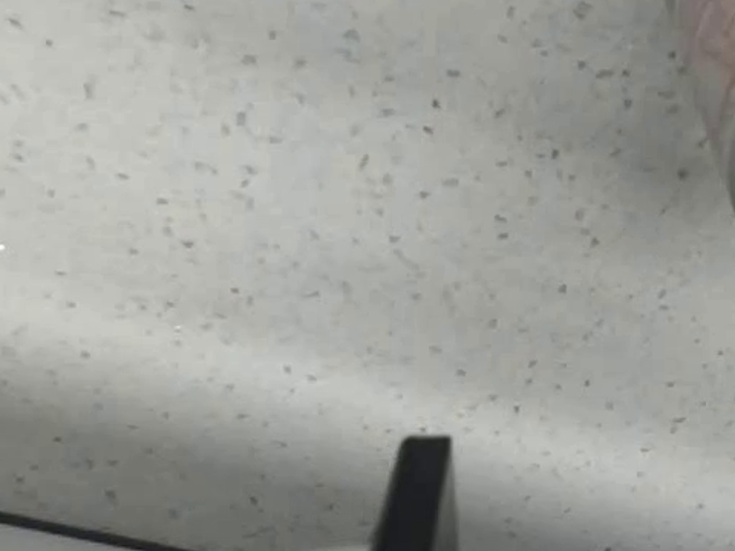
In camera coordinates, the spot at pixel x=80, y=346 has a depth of 32 cm.
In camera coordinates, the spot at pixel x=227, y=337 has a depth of 32 cm.
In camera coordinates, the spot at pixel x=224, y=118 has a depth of 27 cm.
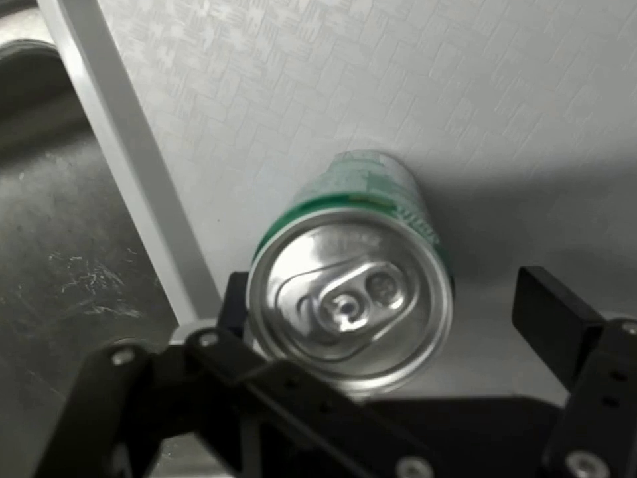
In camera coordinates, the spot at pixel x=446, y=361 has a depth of 24 cm.
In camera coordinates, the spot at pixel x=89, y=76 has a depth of 22 cm.
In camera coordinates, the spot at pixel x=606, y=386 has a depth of 9 cm.
